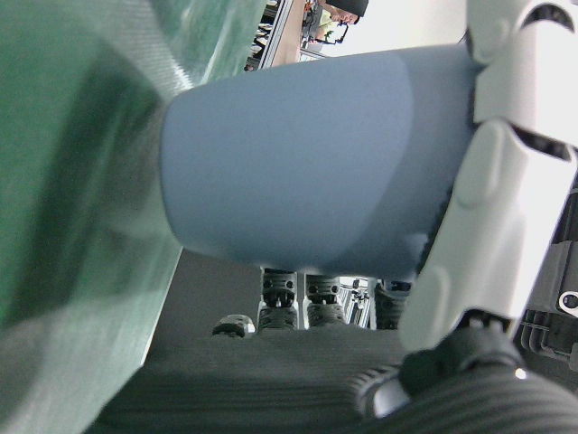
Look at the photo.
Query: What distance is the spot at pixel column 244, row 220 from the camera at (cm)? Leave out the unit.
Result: 11.0
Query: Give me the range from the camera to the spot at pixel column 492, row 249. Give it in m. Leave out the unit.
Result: 0.069
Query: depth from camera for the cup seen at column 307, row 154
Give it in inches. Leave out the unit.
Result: 3.9
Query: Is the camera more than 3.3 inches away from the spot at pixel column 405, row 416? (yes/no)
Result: No
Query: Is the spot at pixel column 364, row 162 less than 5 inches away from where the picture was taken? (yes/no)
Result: Yes
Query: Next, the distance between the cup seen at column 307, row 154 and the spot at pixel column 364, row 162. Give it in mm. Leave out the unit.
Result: 13
